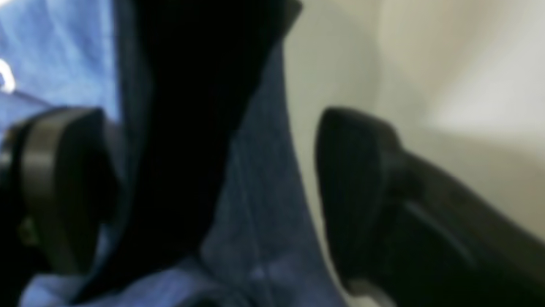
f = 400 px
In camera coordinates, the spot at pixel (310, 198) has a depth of 11.3 cm.
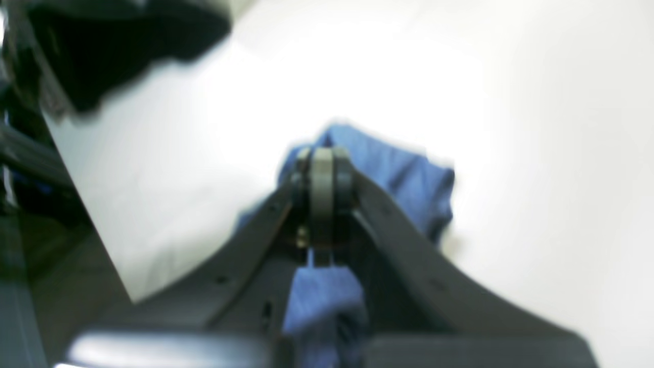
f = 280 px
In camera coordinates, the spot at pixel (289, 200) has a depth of 8.9 cm.
